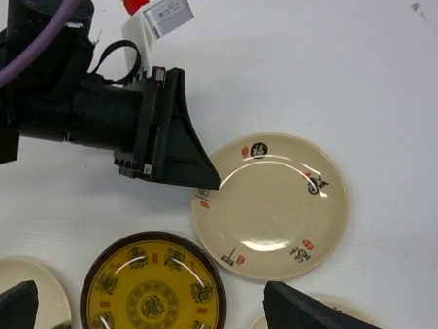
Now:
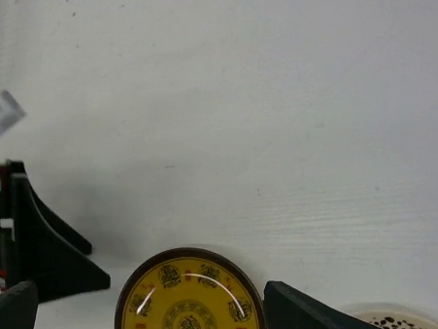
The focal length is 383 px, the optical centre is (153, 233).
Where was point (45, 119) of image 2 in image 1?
hidden
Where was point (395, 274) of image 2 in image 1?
[335, 266]
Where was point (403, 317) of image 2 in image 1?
[339, 303]
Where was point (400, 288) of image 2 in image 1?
[338, 279]
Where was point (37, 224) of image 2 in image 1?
moved
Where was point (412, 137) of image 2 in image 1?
[354, 154]
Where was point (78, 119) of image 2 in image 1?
hidden
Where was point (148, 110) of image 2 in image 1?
hidden
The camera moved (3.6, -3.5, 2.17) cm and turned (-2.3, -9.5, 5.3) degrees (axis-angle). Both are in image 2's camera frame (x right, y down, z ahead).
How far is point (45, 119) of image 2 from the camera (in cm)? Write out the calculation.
Match in image 1: hidden, so can't triangulate
Depth ≈ 47.8 cm
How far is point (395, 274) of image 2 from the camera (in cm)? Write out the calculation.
Match in image 1: (335, 266)
Lens distortion: small
Corrected for the turn = (335, 266) rotated by (2.3, 9.5, -5.3) degrees = (422, 231)
Disparity in y = 231 − 274 = -43 px
Pixels from centre = 231 − 233 = -2 px
Depth = (focal length × move down − pixels from centre × move ahead) / disparity = (383 × (-3.5) − (-2) × 2.17) / (-43) = (-1340.5 − (-4.34)) / (-43) = -1336.16 / (-43) = 31.1 cm
